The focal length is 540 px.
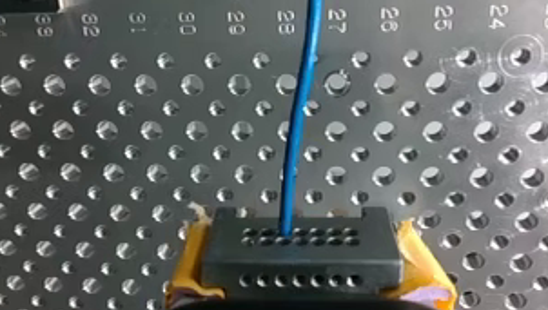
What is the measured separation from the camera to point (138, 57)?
228 millimetres

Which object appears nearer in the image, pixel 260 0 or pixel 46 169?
pixel 260 0

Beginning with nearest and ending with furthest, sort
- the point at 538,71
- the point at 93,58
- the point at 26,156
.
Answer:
the point at 538,71, the point at 93,58, the point at 26,156

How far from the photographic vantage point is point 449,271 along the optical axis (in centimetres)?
24.3

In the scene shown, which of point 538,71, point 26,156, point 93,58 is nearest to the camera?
point 538,71

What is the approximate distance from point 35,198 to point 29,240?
2.3 centimetres

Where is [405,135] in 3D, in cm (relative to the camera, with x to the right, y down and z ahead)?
(5.4, -0.8, 22.4)

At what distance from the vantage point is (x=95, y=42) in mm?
229

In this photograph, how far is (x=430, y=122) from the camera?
0.726 ft

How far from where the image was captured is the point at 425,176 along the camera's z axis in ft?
0.76

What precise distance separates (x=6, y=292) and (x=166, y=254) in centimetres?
8.8

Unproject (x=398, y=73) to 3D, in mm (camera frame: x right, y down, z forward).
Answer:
(49, -32, 216)

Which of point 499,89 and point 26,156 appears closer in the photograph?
point 499,89

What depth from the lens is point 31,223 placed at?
26.4 cm

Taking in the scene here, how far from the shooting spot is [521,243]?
0.768 ft

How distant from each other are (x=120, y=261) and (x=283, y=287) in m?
0.18

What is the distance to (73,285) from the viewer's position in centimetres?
27.4

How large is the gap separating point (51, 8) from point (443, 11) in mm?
153

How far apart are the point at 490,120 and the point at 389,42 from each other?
5.2 centimetres

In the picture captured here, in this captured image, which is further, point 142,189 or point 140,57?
point 142,189

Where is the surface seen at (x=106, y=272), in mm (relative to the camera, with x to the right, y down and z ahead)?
(-82, 58, 270)

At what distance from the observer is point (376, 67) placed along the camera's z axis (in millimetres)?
217

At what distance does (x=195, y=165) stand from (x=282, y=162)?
0.04 meters
